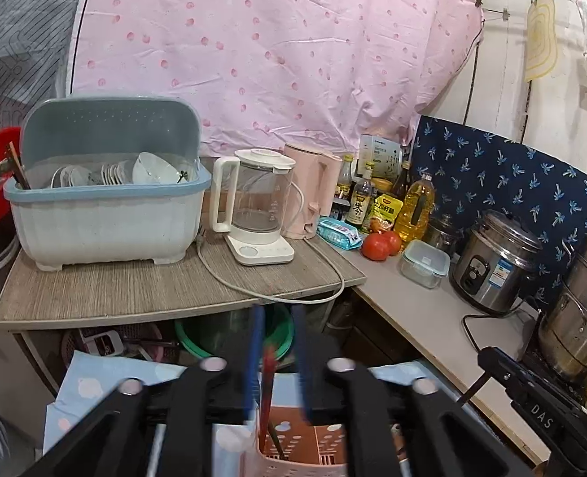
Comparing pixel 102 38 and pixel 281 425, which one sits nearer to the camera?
pixel 281 425

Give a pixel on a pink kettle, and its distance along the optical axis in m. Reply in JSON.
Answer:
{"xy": [313, 190], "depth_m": 0.694}

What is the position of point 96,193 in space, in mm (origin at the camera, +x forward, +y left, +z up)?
(344, 304, 71)

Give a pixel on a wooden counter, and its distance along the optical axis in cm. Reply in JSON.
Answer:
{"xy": [133, 288], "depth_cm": 42.5}

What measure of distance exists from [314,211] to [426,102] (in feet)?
2.607

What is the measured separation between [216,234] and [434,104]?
1104mm

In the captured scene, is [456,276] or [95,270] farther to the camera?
[456,276]

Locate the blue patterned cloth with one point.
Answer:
[106, 388]

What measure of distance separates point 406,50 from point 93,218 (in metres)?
1.108

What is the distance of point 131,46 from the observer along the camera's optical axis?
445 millimetres

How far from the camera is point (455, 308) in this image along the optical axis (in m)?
0.652

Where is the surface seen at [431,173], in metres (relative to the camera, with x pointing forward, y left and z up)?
(1.083, -0.605, 0.281)

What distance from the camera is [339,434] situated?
0.855ft

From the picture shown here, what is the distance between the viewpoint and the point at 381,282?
2.289 ft

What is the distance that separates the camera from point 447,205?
1.044m

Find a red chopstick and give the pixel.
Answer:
[266,391]

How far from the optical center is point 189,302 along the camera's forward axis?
44.0cm

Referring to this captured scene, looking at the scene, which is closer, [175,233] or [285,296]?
[175,233]

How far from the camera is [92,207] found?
35.5cm

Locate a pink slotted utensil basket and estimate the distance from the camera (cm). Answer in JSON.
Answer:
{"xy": [290, 468], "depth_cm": 18.3}

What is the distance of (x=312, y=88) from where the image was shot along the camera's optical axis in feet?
2.468

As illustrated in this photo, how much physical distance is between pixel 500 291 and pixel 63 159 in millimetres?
1187

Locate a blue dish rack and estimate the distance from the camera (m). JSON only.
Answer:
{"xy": [106, 213], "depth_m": 0.376}
